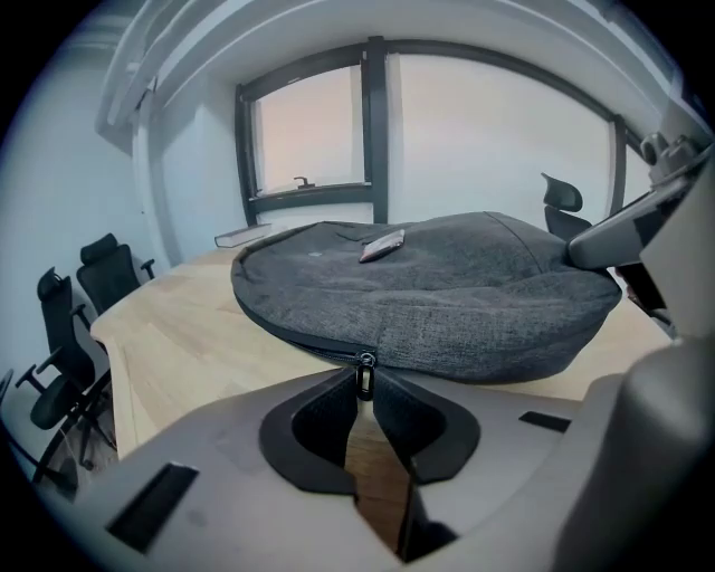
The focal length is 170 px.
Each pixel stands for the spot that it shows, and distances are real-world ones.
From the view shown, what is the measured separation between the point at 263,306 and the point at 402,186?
0.89m

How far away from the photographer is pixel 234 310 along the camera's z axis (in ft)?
0.65

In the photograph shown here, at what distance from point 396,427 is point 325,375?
49mm

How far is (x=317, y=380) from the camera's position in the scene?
8.3 centimetres

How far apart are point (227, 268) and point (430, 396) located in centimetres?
45.5

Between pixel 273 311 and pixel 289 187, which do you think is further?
pixel 289 187

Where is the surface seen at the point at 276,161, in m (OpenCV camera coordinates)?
(-0.519, -0.777, 0.849)

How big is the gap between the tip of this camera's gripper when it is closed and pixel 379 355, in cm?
1.0

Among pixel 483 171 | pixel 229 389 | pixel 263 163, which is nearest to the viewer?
pixel 229 389

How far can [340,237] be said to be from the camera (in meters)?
0.34

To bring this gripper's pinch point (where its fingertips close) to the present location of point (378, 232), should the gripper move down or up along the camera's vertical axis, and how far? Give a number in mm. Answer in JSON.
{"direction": "up", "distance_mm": 160}

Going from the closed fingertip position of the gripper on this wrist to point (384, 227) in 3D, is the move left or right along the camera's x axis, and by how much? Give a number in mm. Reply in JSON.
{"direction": "right", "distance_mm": 45}

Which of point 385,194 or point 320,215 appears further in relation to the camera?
point 320,215

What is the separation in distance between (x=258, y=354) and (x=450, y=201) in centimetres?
96.6

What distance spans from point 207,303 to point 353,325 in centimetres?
25.9

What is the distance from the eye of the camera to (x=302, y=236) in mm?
307

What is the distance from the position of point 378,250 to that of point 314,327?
0.14m

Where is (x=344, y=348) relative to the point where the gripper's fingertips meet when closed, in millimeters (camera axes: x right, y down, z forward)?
(-18, -10, 2)

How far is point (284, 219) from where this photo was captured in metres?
0.99

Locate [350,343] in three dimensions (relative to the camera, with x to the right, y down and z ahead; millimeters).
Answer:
(-6, 39, 110)

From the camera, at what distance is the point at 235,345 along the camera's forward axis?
143 mm

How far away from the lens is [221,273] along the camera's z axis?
32.0 cm

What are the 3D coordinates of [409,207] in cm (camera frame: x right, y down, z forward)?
(26.2, -41.3, 82.0)

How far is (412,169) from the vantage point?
724 mm

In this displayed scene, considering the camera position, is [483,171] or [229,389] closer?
[229,389]

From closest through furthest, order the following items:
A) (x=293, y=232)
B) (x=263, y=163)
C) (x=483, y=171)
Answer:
(x=293, y=232) → (x=483, y=171) → (x=263, y=163)

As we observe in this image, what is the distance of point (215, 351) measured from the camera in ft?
0.44
